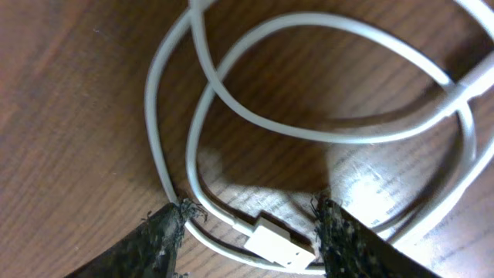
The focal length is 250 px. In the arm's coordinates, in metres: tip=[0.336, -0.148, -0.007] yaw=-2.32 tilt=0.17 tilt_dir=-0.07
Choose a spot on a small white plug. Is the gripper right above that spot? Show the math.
Small white plug: pixel (270, 243)
Where the gripper would land: (245, 221)
Error right in the picture ≈ 0.011 m
Error up in the picture ≈ -0.009 m
Picture right, in the arm's axes = (cos(yaw), sin(yaw)) = (cos(-2.32), sin(-2.32)) = (-0.681, -0.732)
Picture up, in the arm's axes = (-sin(yaw), cos(yaw)) = (0.732, -0.681)
Move = error right × picture right + error up × picture up = 0.011 × (-0.681, -0.732) + (-0.009) × (0.732, -0.681) = (-0.014, -0.002) m
New position = tip + move = (0.336, -0.148) + (-0.014, -0.002) = (0.322, -0.150) m
Distance to move = √((-0.014)² + (-0.002)²) = 0.014 m
Lined up (within 0.02 m)? 0.014 < 0.02, so yes
